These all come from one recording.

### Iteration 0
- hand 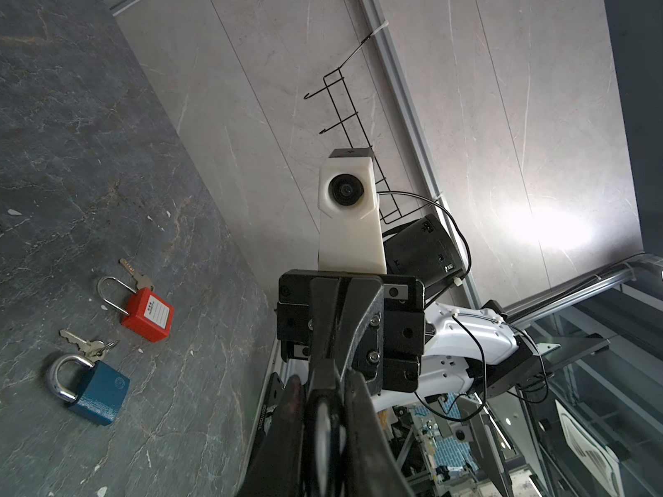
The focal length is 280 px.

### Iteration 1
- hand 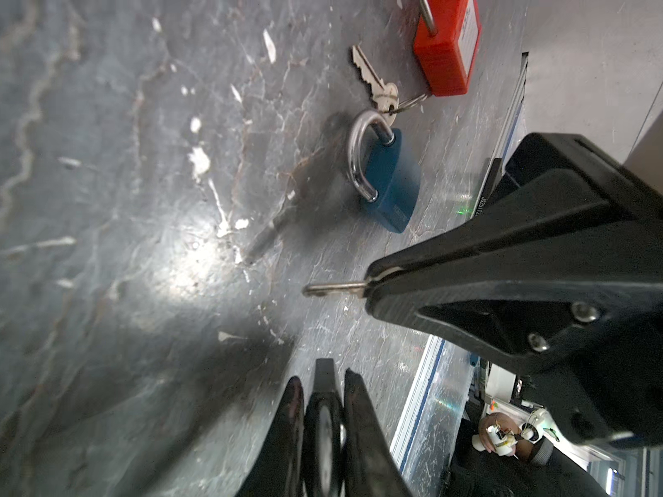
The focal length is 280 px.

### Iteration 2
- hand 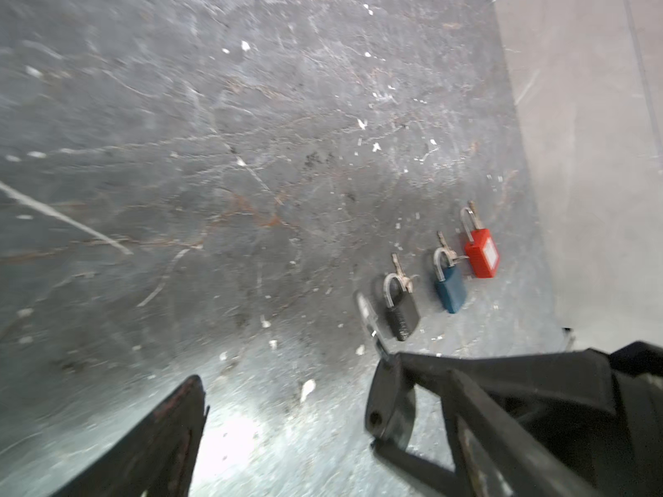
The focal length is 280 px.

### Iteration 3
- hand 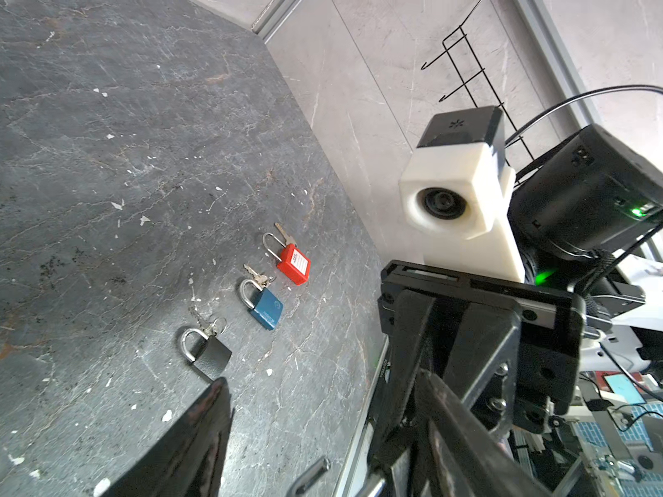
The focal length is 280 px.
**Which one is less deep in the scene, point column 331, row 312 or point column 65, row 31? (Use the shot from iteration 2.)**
Point column 65, row 31

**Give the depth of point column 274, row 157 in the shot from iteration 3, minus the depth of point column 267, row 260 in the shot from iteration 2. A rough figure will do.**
33 cm

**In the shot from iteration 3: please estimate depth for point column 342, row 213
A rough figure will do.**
64 cm

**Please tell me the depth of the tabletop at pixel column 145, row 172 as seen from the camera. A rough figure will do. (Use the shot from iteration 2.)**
14 cm

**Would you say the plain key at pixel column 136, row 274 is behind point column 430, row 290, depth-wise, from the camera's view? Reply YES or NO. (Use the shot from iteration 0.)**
YES

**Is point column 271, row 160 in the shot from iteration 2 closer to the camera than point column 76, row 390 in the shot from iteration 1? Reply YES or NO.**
NO

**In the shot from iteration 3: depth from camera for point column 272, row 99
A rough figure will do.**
59 cm

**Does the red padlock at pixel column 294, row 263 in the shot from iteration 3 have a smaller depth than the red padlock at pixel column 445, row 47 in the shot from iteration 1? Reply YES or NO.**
NO

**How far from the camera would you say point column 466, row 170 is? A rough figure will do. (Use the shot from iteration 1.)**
29 cm

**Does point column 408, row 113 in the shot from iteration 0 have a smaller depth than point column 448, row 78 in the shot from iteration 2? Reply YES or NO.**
NO

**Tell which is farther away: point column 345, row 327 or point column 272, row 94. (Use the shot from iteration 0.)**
Point column 272, row 94

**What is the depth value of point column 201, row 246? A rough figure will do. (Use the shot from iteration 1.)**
7 cm

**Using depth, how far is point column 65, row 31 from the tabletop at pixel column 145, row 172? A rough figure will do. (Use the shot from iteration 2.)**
7 cm

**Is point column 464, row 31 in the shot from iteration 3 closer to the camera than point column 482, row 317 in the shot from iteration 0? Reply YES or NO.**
NO

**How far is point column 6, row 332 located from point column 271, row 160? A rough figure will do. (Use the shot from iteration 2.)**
14 cm

